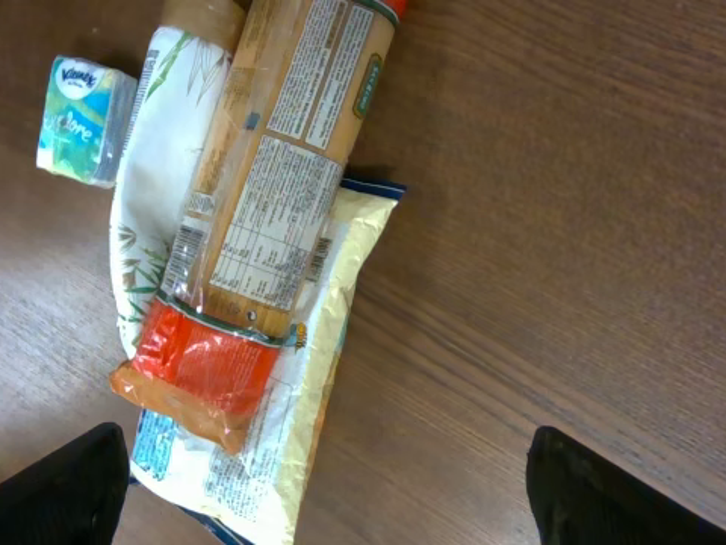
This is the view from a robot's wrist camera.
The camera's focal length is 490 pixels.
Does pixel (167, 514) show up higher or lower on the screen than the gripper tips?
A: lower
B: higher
A
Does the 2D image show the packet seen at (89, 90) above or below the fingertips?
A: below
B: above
B
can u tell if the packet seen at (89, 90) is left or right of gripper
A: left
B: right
A
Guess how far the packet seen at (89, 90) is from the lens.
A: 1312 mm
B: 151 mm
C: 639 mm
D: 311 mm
D
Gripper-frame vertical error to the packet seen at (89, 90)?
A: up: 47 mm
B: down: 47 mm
A
